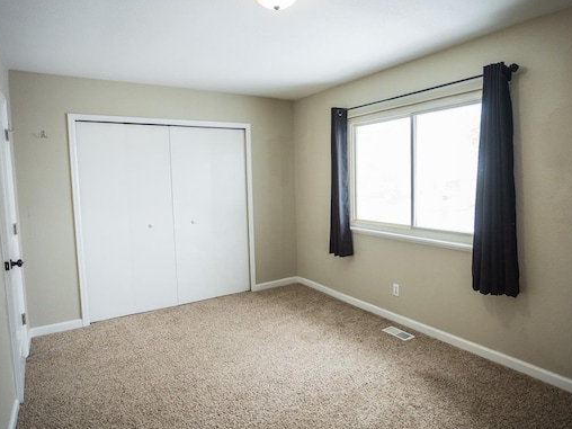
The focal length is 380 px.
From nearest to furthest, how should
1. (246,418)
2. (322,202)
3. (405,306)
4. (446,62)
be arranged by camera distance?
(246,418) < (446,62) < (405,306) < (322,202)

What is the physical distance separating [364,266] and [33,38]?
3245mm

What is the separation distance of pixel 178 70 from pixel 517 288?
3179mm

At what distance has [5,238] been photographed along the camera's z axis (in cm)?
242

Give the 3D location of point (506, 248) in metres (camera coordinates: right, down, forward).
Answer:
(1.45, 0.22, 2.45)

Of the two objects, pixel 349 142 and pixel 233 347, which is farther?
pixel 349 142

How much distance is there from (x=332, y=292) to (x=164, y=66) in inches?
112

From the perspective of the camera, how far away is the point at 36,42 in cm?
270

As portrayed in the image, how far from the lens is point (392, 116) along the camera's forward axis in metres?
3.44

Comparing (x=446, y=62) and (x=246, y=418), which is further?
(x=446, y=62)

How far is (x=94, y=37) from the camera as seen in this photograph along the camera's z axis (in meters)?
2.62

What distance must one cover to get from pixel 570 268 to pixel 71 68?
158 inches

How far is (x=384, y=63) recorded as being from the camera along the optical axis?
3.25 meters

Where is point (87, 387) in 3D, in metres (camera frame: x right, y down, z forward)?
(-1.31, 1.15, 2.64)

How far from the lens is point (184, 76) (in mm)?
3613

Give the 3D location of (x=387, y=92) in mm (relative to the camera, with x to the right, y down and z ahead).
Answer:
(931, -1107, 3433)

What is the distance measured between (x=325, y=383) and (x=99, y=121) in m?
3.12

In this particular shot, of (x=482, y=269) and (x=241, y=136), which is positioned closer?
(x=482, y=269)

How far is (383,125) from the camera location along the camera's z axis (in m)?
3.63

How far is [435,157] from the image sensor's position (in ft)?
10.3

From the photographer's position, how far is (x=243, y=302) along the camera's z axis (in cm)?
430

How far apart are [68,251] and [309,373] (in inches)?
99.2

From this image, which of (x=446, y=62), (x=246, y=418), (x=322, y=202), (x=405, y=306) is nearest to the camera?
(x=246, y=418)
